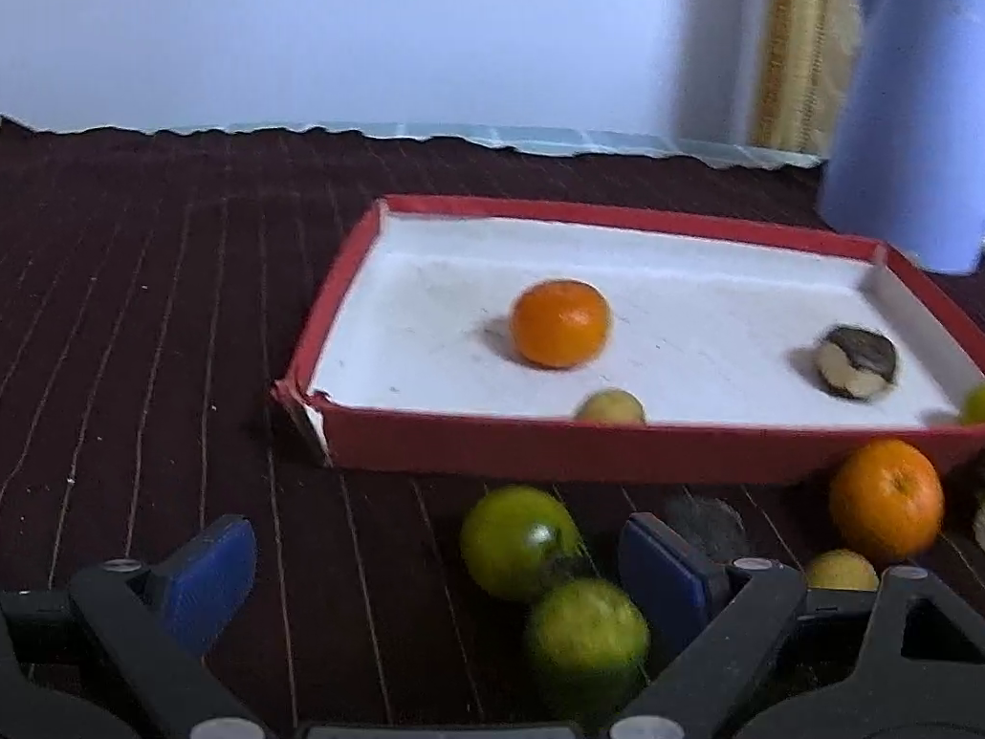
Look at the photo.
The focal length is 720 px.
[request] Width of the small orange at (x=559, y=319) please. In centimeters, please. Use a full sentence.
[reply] The physical width of the small orange at (x=559, y=319) comes out to 4.3 centimetres.
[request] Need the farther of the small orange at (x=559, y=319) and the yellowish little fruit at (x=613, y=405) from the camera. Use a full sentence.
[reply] Of the small orange at (x=559, y=319) and the yellowish little fruit at (x=613, y=405), the more distant from the viewpoint is the small orange.
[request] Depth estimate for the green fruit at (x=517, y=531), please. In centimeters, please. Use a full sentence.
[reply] Measured from the camera, the green fruit at (x=517, y=531) is 19.6 centimetres away.
